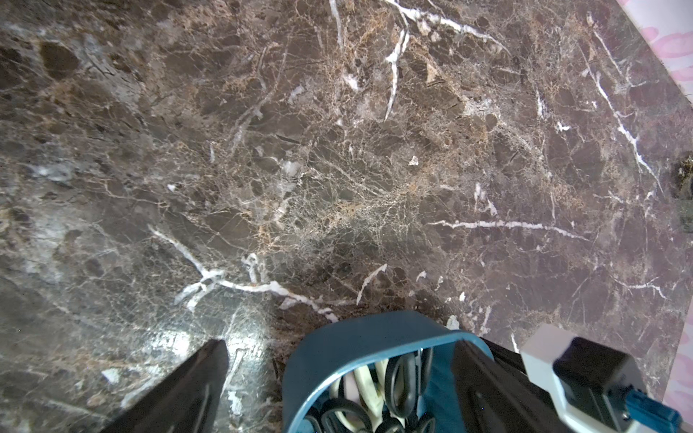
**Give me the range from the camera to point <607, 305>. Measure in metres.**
0.37 m.

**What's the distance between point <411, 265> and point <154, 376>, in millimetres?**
209 mm.

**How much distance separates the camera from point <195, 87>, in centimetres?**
15 cm.

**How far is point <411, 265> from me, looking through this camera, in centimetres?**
23 cm.

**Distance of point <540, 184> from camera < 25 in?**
Yes.

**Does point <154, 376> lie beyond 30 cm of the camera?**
No.

